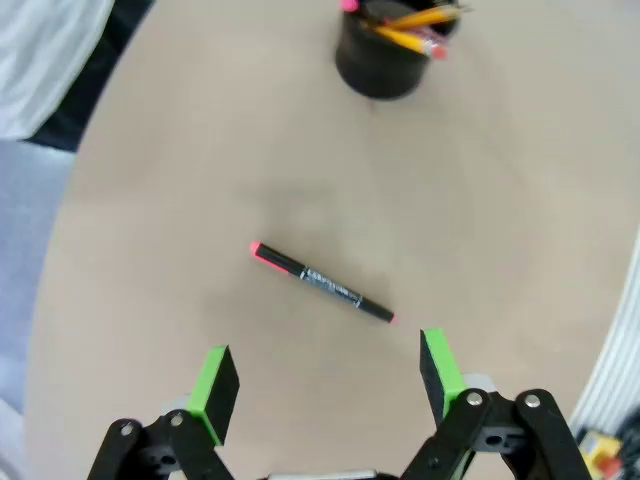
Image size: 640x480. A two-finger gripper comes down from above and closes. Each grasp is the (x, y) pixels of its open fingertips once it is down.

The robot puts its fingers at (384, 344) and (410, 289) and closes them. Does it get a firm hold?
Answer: No

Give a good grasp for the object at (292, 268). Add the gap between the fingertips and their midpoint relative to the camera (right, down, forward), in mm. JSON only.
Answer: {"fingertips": [[313, 298], [330, 265]], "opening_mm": 32, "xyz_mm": [-1, 29, 305]}

